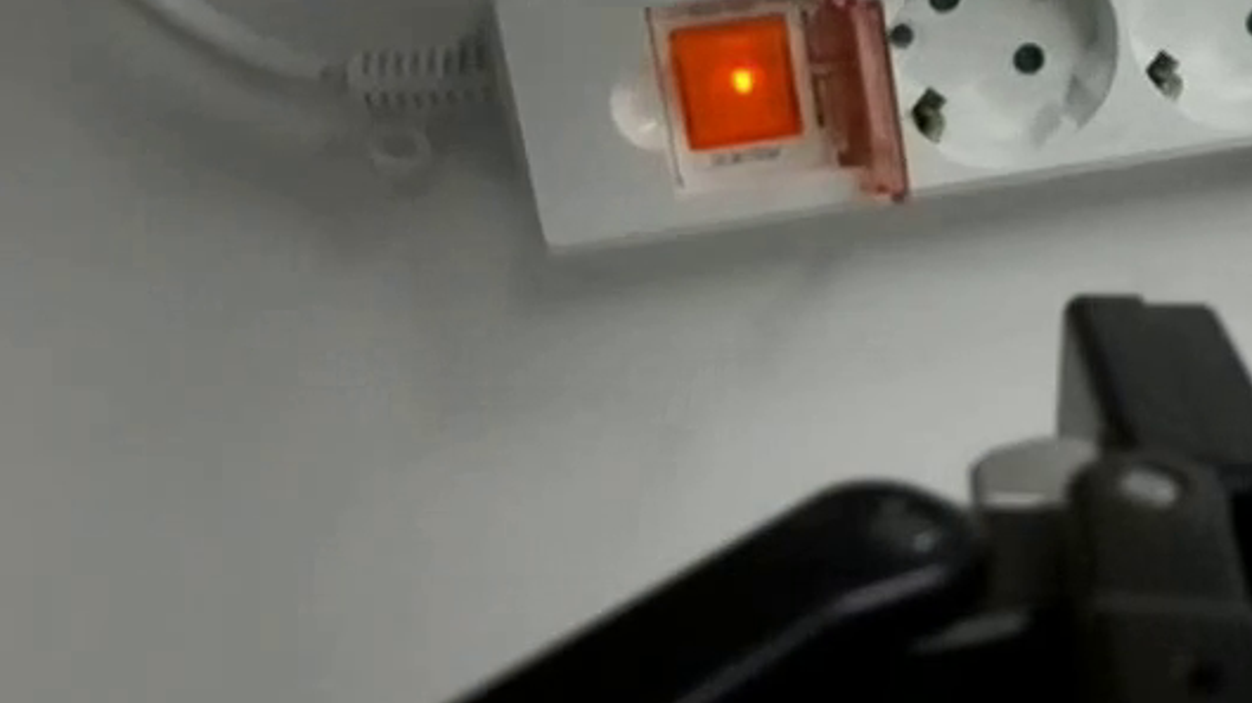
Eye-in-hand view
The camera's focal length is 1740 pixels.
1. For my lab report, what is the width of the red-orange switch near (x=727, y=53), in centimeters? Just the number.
2.1
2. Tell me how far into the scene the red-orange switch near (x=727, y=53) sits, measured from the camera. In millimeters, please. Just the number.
307
